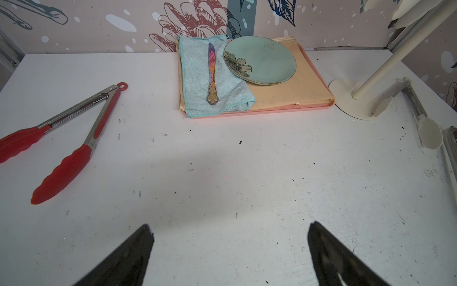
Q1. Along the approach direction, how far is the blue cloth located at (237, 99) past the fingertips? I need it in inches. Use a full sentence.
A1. For the fingertips to be even with the blue cloth located at (237, 99), the arm must advance 10.6 inches.

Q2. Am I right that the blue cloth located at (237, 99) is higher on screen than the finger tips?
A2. Yes.

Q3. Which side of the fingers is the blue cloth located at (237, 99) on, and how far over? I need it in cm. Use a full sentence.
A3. The lateral offset of the blue cloth located at (237, 99) from the gripper fingertips is 2.0 centimetres to the right.

